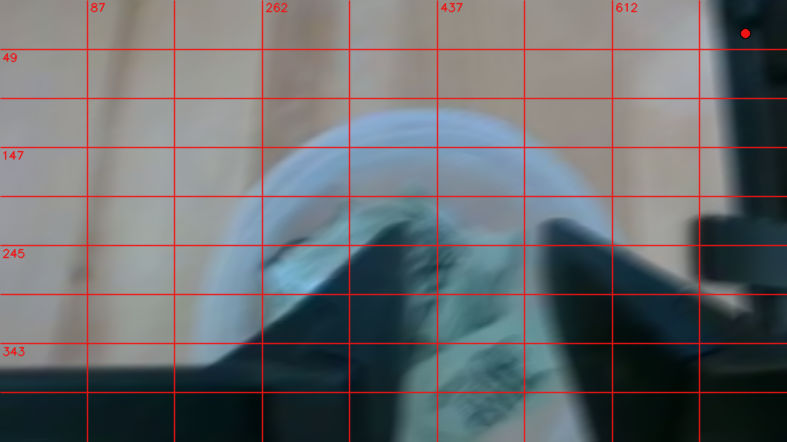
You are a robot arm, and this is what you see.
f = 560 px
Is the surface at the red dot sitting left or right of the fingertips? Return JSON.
{"estimate": "right"}

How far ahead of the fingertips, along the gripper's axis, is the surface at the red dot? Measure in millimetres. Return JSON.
{"estimate_mm": 146}

